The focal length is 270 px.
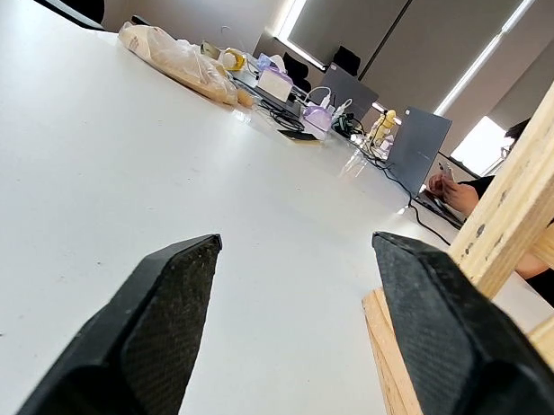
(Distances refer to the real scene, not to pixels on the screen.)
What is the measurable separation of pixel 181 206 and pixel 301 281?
0.365 ft

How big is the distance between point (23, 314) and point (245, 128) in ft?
1.37

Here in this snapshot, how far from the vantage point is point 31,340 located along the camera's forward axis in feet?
0.33

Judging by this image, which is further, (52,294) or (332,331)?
(332,331)

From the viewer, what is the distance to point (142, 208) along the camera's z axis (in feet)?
0.63

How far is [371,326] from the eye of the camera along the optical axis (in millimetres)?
211

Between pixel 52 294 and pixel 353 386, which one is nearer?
pixel 52 294

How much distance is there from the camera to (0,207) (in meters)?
0.14

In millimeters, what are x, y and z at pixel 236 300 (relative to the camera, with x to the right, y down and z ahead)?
(-25, 57, 165)

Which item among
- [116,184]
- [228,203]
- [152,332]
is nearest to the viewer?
[152,332]

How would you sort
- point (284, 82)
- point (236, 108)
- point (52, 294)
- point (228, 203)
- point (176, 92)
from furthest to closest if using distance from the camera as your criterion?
point (284, 82) > point (236, 108) > point (176, 92) > point (228, 203) > point (52, 294)

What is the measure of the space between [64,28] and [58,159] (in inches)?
13.03

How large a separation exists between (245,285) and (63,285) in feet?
0.31

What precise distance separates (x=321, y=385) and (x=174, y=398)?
10.9 centimetres

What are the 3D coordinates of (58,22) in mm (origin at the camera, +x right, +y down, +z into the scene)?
(-301, -255, 403)

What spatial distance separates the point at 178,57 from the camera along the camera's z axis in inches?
18.91

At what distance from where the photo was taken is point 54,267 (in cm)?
13.0

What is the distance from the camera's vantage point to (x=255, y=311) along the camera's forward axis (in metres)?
0.17

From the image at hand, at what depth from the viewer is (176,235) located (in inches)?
7.33

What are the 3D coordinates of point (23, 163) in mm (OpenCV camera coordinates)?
(-151, -26, 172)

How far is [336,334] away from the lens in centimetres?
18.4

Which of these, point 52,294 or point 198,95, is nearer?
point 52,294

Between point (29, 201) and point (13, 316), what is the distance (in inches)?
2.84
